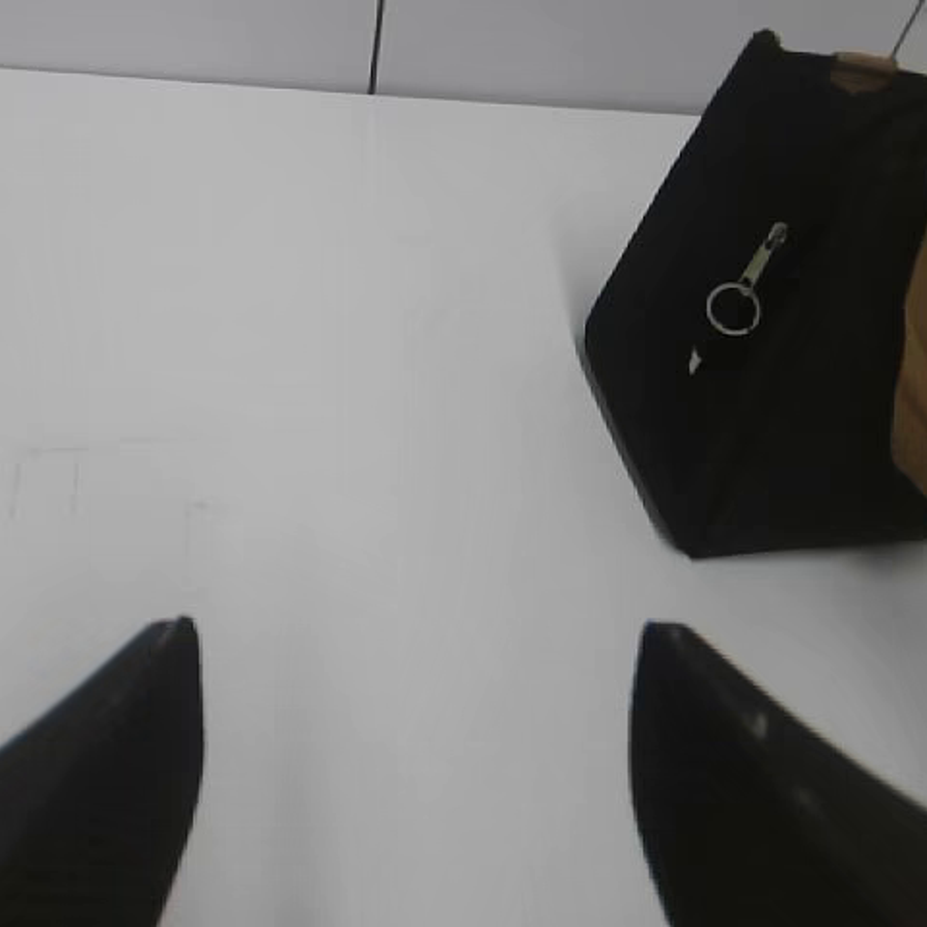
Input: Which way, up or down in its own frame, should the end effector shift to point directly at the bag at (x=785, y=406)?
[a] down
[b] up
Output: a
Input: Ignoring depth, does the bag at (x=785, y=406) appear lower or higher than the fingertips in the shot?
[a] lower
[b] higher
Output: b
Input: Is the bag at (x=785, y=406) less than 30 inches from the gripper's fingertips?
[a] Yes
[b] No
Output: a
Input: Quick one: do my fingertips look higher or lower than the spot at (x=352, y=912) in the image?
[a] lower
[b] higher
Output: b
